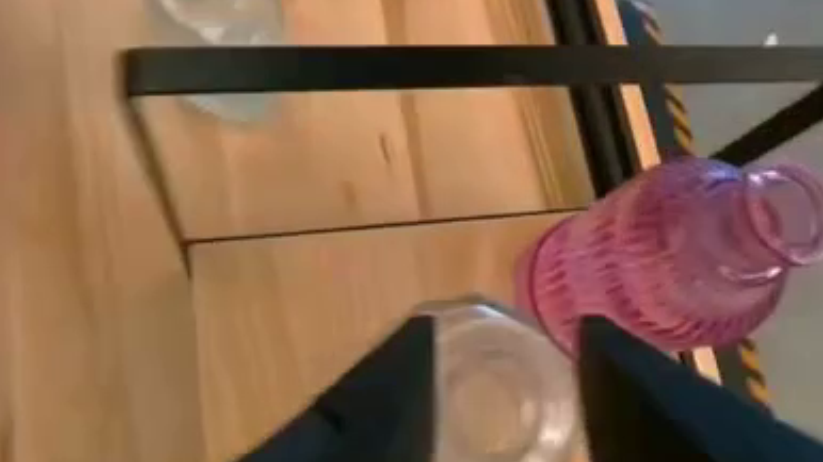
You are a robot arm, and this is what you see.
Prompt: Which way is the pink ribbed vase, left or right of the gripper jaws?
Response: right

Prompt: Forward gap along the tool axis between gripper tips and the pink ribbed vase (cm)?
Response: about 9.0 cm

